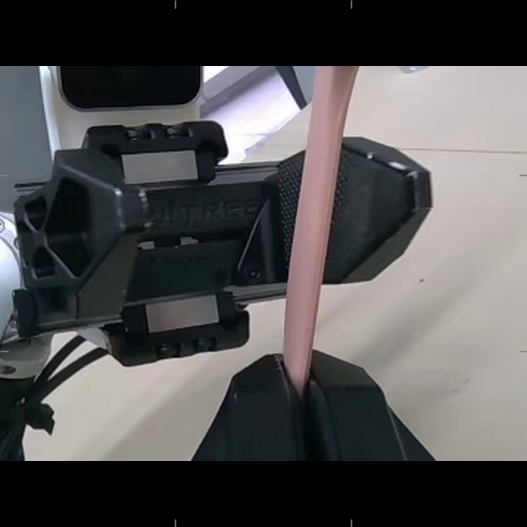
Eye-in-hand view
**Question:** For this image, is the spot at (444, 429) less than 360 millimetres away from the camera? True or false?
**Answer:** True

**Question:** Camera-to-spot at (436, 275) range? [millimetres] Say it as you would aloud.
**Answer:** Three hundred twenty-four millimetres

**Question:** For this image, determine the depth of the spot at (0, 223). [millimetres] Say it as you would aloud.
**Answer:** Two hundred twenty-seven millimetres

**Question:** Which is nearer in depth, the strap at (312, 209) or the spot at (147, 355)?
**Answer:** The strap at (312, 209)

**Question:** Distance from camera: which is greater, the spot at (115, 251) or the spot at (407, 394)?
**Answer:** The spot at (407, 394)

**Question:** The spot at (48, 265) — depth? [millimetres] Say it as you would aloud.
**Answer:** One hundred twenty-five millimetres

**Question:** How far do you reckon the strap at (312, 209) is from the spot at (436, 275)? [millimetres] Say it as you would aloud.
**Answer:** Two hundred sixty millimetres

